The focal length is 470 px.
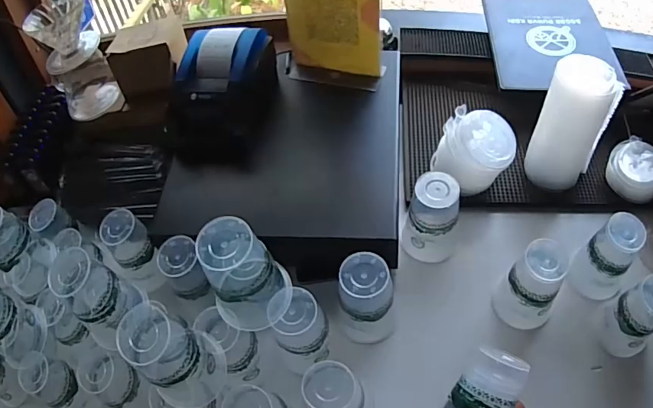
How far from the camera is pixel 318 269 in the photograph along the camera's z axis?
0.636 metres

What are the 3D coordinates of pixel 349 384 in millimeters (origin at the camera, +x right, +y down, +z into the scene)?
(19, 182, 452)

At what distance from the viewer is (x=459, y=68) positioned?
32.63 inches

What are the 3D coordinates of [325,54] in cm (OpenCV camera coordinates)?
(-0.7, -23.5, 71.8)

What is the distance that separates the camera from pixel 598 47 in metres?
0.743

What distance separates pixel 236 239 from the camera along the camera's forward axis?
43.3 centimetres

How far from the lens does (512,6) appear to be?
0.848 m

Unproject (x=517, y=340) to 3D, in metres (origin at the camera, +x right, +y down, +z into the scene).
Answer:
(0.248, 0.182, 0.566)

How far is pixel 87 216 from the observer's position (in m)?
0.751

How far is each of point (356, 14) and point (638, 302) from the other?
1.793 feet

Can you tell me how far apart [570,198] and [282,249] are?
0.464 m

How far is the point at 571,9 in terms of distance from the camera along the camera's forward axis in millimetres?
813

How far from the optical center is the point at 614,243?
508 mm

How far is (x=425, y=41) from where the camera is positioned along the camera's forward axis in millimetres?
852
